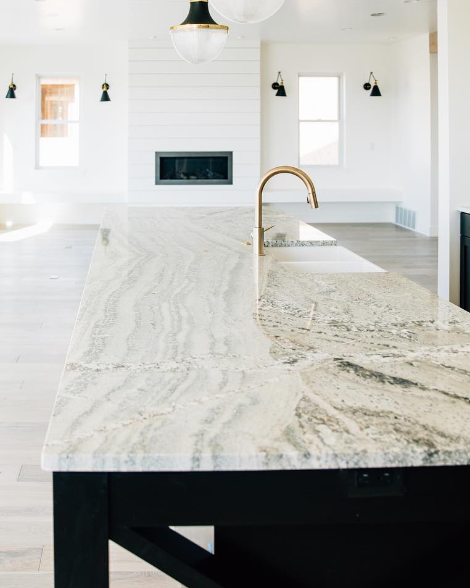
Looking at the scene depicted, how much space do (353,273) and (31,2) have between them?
6.29 m

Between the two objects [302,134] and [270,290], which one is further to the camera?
[302,134]

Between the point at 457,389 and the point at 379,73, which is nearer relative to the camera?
the point at 457,389

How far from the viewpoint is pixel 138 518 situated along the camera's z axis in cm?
112

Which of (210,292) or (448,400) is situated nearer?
(448,400)

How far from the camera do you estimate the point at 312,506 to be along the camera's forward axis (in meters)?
1.14

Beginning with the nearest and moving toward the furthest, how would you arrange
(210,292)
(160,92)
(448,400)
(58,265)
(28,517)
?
(448,400), (210,292), (28,517), (58,265), (160,92)

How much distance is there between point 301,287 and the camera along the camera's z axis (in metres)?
2.34

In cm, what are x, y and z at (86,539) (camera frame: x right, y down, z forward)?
(-20, 34, 111)

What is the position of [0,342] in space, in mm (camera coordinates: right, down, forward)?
(-1512, 311, 5244)

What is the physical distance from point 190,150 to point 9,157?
8.85 ft

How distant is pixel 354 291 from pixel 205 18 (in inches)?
77.4

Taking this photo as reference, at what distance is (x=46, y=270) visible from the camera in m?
7.97

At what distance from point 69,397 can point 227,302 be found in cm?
86

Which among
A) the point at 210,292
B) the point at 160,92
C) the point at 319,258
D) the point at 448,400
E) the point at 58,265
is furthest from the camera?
the point at 160,92

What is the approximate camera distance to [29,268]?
808 cm

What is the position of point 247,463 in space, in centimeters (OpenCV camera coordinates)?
(2, 22, 107)

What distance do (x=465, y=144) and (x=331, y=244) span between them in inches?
92.0

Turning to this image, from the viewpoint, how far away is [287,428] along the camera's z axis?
1.17 meters

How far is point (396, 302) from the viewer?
6.94ft

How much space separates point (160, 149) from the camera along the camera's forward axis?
11.3 m

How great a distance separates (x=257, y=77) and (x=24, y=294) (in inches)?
224

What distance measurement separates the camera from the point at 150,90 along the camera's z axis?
11.1 meters
